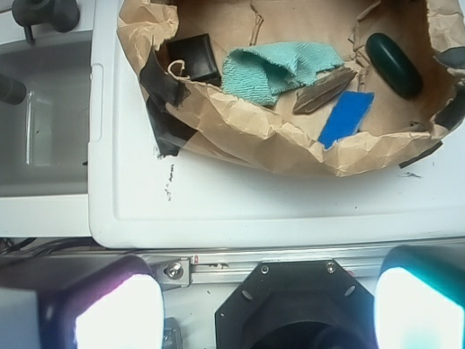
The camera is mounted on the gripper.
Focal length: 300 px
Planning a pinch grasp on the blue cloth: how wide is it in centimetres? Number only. 4.5
